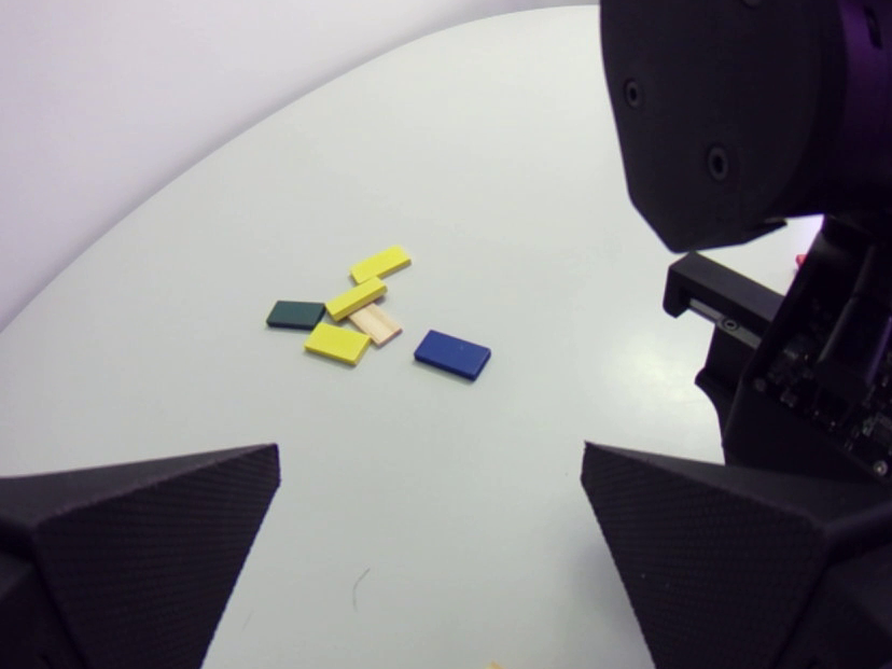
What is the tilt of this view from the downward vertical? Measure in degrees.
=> 41°
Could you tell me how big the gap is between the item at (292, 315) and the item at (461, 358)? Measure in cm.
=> 7.9 centimetres
